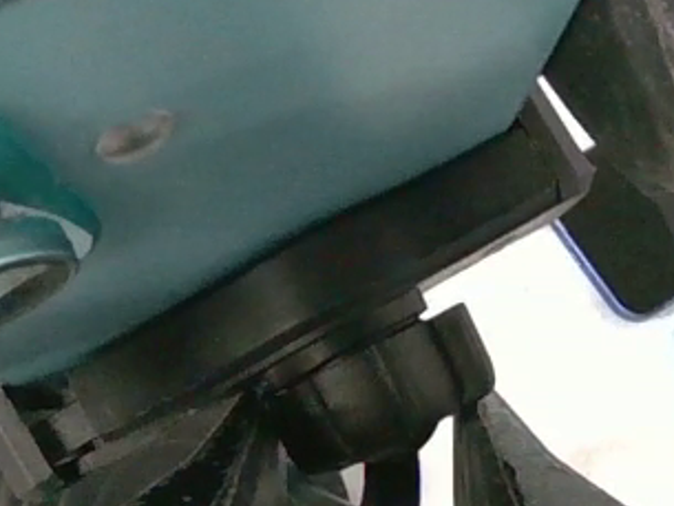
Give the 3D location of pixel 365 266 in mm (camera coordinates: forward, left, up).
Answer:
(114, -4, -2)

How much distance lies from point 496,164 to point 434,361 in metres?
0.026

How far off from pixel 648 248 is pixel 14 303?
32.8 cm

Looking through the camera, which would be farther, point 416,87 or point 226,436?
point 226,436

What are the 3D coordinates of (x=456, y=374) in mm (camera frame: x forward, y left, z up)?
(123, -16, -16)

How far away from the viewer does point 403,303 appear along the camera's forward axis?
11.9cm

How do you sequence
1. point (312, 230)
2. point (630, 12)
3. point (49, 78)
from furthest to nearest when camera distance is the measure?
1. point (312, 230)
2. point (630, 12)
3. point (49, 78)

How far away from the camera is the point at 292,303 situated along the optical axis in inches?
4.50

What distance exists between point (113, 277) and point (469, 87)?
39 millimetres

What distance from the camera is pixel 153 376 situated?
117 mm

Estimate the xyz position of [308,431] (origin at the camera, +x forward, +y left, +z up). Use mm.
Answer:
(123, 4, -23)

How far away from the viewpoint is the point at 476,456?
0.363ft

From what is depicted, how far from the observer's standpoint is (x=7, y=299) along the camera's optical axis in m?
0.077

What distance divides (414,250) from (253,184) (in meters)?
0.031

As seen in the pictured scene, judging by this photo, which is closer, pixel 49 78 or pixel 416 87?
pixel 49 78

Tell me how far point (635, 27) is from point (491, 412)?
5.9 centimetres

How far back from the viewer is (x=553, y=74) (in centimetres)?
9.4

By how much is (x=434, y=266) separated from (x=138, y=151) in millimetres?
53

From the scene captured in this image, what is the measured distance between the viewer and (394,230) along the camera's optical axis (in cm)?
11.3

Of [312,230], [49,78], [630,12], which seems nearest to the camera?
[49,78]

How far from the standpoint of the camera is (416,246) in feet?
0.372

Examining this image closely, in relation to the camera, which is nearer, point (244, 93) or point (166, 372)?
point (244, 93)

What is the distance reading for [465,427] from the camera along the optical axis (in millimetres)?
122
